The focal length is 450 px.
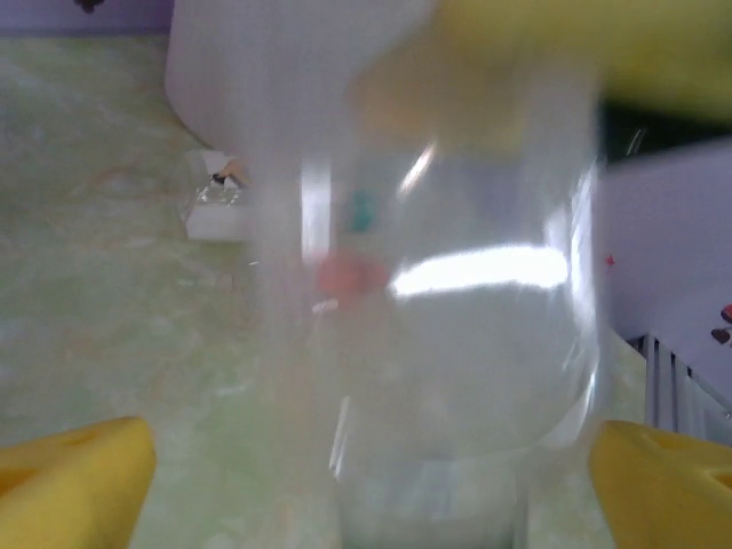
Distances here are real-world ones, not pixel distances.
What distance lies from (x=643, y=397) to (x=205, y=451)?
1.684 ft

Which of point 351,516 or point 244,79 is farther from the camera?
point 244,79

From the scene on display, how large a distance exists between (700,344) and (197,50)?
723mm

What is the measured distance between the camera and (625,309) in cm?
65.5

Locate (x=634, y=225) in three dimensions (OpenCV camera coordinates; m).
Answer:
(0.364, -0.065, 0.605)

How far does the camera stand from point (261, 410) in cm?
29.4

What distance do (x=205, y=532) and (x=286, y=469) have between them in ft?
0.188

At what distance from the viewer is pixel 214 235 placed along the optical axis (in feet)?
1.158

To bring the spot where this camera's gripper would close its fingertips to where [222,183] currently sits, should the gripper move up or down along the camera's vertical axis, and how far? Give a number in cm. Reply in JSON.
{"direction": "up", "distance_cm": 9.3}

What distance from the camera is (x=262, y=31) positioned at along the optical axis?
337mm

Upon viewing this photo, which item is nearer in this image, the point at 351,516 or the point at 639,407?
the point at 351,516

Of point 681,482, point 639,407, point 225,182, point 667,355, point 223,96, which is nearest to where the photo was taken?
point 681,482

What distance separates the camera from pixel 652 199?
58.1 cm

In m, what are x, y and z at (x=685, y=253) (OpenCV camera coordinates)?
(0.423, -0.028, 0.589)

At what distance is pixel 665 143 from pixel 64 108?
43.0cm

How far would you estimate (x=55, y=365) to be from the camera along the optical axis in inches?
9.89

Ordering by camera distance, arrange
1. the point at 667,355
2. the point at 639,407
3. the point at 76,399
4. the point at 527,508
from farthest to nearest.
the point at 667,355, the point at 639,407, the point at 527,508, the point at 76,399

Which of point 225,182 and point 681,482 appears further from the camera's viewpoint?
point 225,182

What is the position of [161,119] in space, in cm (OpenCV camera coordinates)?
(-19.4, -14.6, 42.3)

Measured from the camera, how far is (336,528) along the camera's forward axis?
0.271 m

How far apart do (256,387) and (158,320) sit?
0.079m

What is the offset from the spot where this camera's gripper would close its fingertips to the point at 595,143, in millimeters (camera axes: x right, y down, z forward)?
(59, -64, 22)

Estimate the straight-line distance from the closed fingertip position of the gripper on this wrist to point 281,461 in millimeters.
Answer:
211

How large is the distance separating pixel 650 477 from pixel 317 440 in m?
0.252

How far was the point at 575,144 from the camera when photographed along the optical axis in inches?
4.54

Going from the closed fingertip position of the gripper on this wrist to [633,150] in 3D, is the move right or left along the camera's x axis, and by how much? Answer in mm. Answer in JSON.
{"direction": "right", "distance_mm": 70}

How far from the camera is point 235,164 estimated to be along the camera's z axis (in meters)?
0.330
